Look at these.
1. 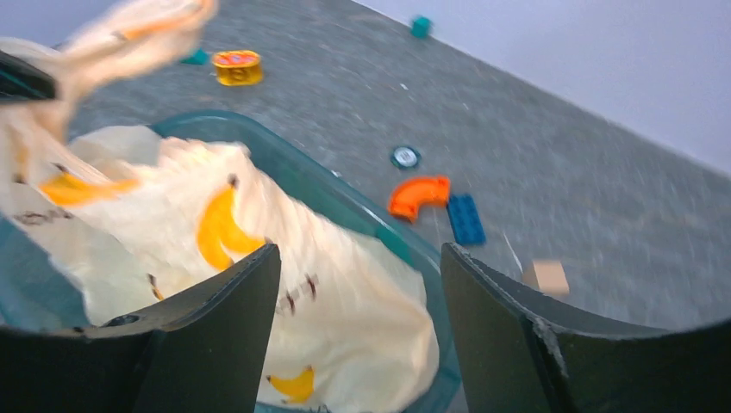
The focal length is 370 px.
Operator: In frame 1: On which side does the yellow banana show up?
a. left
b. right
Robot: a
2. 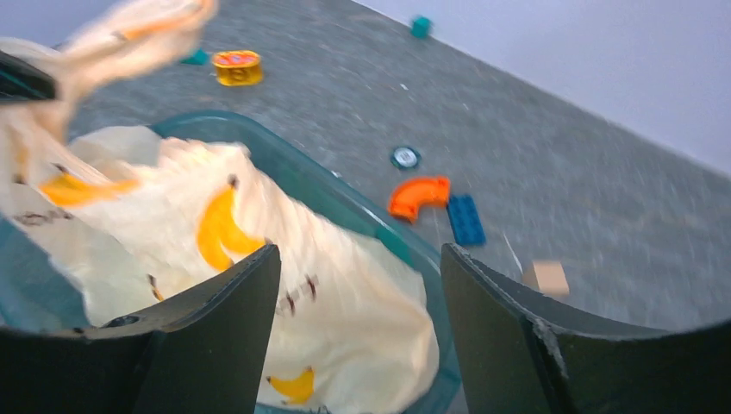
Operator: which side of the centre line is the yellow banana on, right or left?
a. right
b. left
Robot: b
